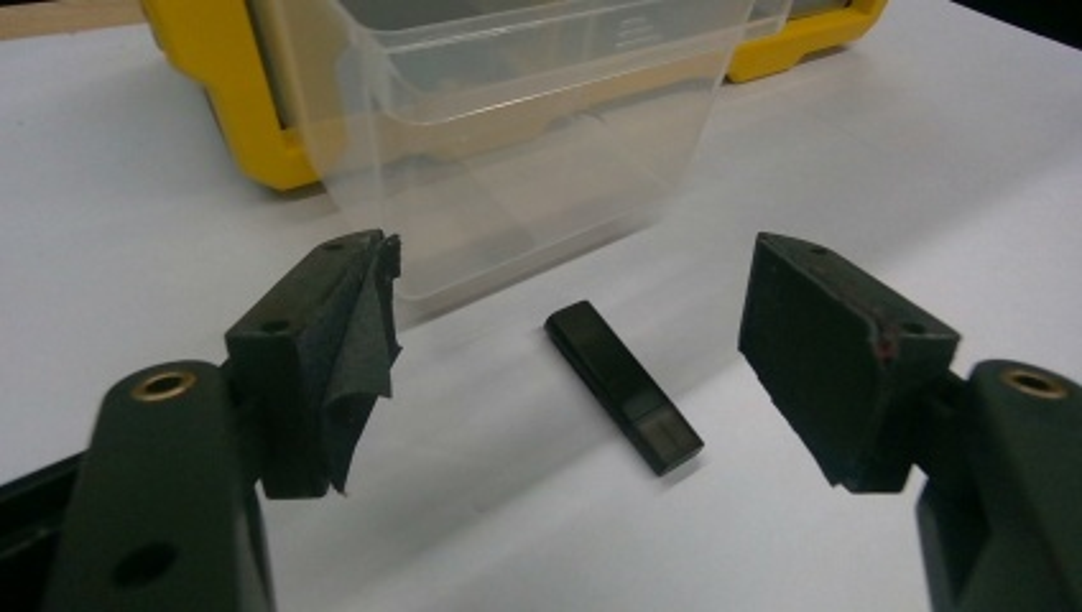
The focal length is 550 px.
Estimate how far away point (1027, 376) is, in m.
0.070
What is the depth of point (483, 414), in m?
0.165
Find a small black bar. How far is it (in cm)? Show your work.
Position in the image: (629, 393)
Edge pixels: (563, 309), (682, 462)
Span in the image = sqrt((682 - 563)^2 + (462 - 309)^2) = 194 px
Real span: about 6.0 cm
Depth = focal length * real span / span in the image = 550 * 6.0 / 194 = 17.0 cm
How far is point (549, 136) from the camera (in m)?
0.147
